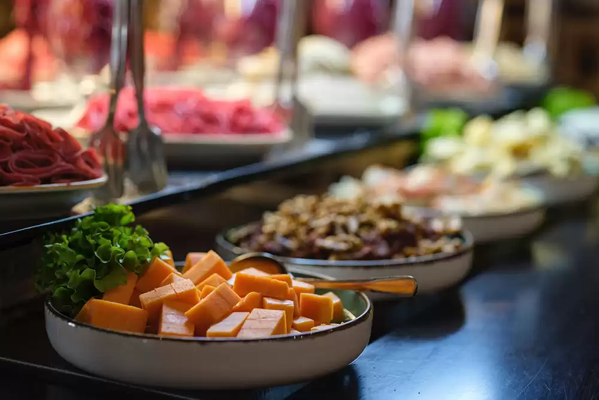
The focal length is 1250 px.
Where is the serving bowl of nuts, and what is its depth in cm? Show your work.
Position in the image: (358, 241)
Edges: (218, 235), (471, 250)
Span in pixels = √((471 − 218)² + (250 − 235)²) = 253 px
True span ≈ 23.1 cm
Depth = focal length × true span / span in pixels = 1250 × 23.1 / 253 = 114.1 cm
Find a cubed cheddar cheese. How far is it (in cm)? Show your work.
Position in the image: (113, 316)
Edges: (79, 311), (147, 321)
Span in pixels = √((147 − 79)² + (321 − 311)²) = 69 px
True span ≈ 4.7 cm
Depth = focal length × true span / span in pixels = 1250 × 4.7 / 69 = 85.1 cm
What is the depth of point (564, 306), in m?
1.134
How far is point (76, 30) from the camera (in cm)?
138.7
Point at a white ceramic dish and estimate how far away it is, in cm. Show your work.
Position in the image: (212, 352)
Edges: (61, 354), (366, 345)
Span in pixels = √((366 − 61)² + (354 − 345)²) = 305 px
True span ≈ 20.2 cm
Depth = focal length × true span / span in pixels = 1250 × 20.2 / 305 = 82.8 cm
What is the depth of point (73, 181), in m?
0.975
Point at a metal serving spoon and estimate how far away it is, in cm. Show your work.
Position in the image: (351, 285)
Edges: (230, 261), (416, 290)
Span in pixels = √((416 − 230)² + (290 − 261)²) = 188 px
True span ≈ 14.5 cm
Depth = focal length × true span / span in pixels = 1250 × 14.5 / 188 = 96.4 cm
